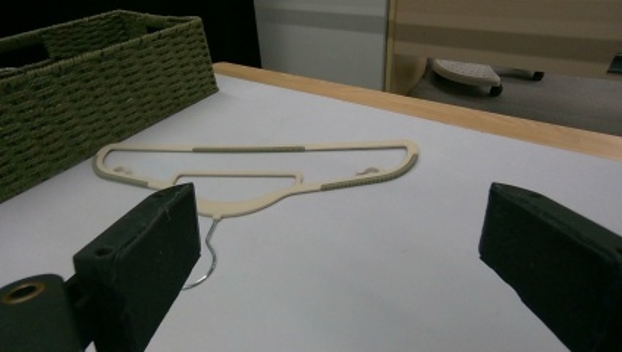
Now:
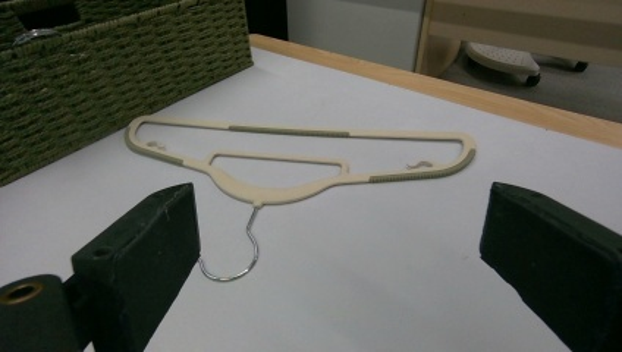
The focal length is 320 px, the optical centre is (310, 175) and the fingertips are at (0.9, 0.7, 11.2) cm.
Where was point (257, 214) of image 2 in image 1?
[216, 226]
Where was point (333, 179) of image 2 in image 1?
[288, 190]
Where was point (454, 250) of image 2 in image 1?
[405, 246]
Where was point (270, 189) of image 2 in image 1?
[229, 203]
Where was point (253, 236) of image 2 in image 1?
[211, 247]
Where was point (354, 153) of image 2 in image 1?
[308, 165]
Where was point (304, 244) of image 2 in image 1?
[259, 250]
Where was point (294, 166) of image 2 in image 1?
[252, 180]
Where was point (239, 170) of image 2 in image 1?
[201, 188]
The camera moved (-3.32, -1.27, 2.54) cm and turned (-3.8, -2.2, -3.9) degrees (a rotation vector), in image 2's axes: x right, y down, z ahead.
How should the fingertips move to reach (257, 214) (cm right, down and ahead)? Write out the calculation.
Same point in image 1: (216, 226)
Lens distortion: small
Without the rotation = (216, 226) rotated by (3.8, 2.2, 3.9) degrees = (227, 198)
Disparity in x = 227 - 257 = -30 px
Pixels from centre = 227 - 310 = -83 px
Depth = (focal length * move right - pixels from centre * move ahead) / disparity = (320 * (-3.32) - (-83) * 2.54) / (-30) = (-1062.4 - (-210.82)) / (-30) = -851.58 / (-30) = 28.4 cm
Right of the camera = (x - centre x) * depth / focal length = (257 - 310) * 28.4 / 320 = -4.7 cm
Down from the camera = (y - centre y) * depth / focal length = (214 - 175) * 28.4 / 320 = 3.5 cm
From the fingertips = (right, down, depth) - fingertips = (-4.7, 3.5, 28.4) - (0.9, 0.7, 11.2) = (-5.6, 2.8, 17.2) cm
Would the fingertips close on that exact spot? no
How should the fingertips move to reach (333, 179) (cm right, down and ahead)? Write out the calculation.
Same point in image 1: (288, 190)
Lens distortion: small
Without the rotation = (288, 190) rotated by (3.8, 2.2, 3.9) degrees = (300, 168)
Disparity in x = 300 - 333 = -33 px
Pixels from centre = 300 - 310 = -10 px
Depth = (focal length * move right - pixels from centre * move ahead) / disparity = (320 * (-3.32) - (-10) * 2.54) / (-33) = (-1062.4 - (-25.4)) / (-33) = -1037 / (-33) = 31.4 cm
Right of the camera = (x - centre x) * depth / focal length = (333 - 310) * 31.4 / 320 = 2.3 cm
Down from the camera = (y - centre y) * depth / focal length = (179 - 175) * 31.4 / 320 = 0.4 cm
From the fingertips = (right, down, depth) - fingertips = (2.3, 0.4, 31.4) - (0.9, 0.7, 11.2) = (1.4, -0.3, 20.2) cm
Would the fingertips close on that exact spot? no
